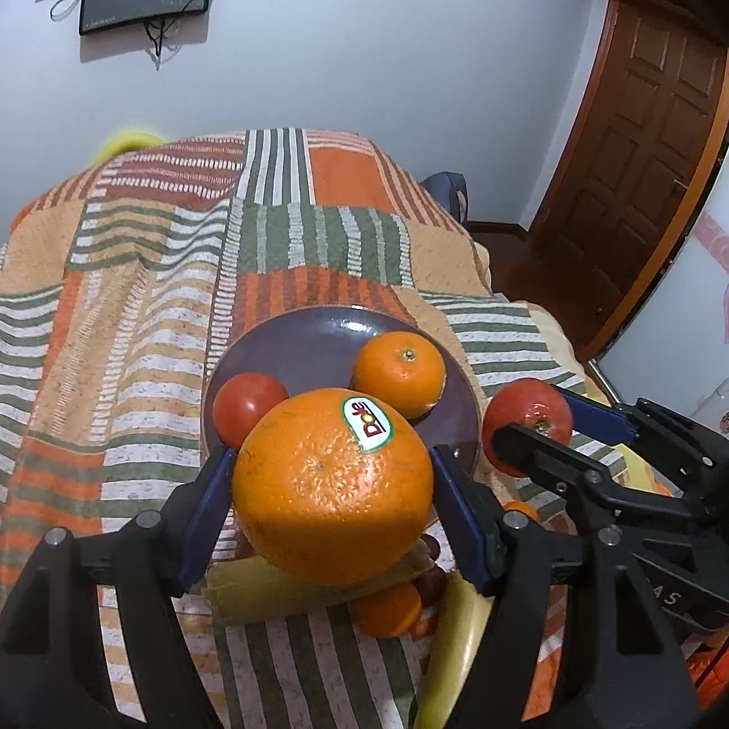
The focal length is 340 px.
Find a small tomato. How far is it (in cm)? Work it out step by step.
Position in the image: (249, 408)
Edge pixels: (216, 433), (270, 375)
Span in the image = √((270 - 216)² + (433 - 375)²) = 79 px
True span ≈ 5.2 cm
Distance = focal length × true span / span in the image = 340 × 5.2 / 79 = 22.4 cm
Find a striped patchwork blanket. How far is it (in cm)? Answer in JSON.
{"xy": [109, 314], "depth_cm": 27.6}
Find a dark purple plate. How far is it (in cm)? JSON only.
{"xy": [310, 342], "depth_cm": 28.7}
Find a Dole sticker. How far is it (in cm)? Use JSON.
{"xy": [368, 424], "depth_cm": 10.2}
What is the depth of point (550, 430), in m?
0.14
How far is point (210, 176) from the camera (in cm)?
42.2
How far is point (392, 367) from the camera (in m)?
0.23
